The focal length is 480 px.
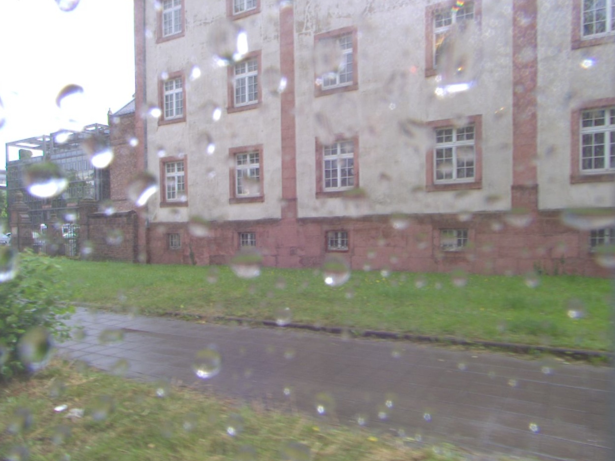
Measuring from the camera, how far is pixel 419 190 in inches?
584

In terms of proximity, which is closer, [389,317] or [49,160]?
[389,317]

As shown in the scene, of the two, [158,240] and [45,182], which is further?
[45,182]

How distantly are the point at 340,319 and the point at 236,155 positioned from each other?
1276 cm

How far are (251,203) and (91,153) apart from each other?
61203 mm

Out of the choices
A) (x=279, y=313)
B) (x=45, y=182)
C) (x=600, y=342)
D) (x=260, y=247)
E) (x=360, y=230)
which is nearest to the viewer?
(x=600, y=342)

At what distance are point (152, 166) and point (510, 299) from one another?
16610mm

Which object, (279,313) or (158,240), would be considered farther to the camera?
(158,240)

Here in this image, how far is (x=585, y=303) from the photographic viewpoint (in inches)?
292

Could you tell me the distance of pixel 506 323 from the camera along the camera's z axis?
20.2 ft

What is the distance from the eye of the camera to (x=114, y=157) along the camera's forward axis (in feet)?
224

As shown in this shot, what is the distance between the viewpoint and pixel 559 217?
13.0 meters

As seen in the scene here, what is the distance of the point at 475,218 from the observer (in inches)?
551

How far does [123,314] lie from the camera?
7.99 metres

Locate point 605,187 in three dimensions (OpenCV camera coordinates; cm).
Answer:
(747, -104, 1252)

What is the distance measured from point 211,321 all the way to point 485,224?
9341 millimetres

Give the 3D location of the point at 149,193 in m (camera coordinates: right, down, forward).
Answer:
(-6.86, -1.54, 20.55)

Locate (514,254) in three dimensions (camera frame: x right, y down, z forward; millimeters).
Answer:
(5665, 655, 13490)

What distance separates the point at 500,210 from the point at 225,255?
32.4 feet

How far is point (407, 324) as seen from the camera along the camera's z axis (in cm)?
630

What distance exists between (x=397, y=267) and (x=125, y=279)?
8.06 m

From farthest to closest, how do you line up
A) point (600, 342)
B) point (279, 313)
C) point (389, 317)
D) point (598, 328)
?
point (279, 313) > point (389, 317) > point (598, 328) > point (600, 342)

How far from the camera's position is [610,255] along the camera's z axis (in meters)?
12.4
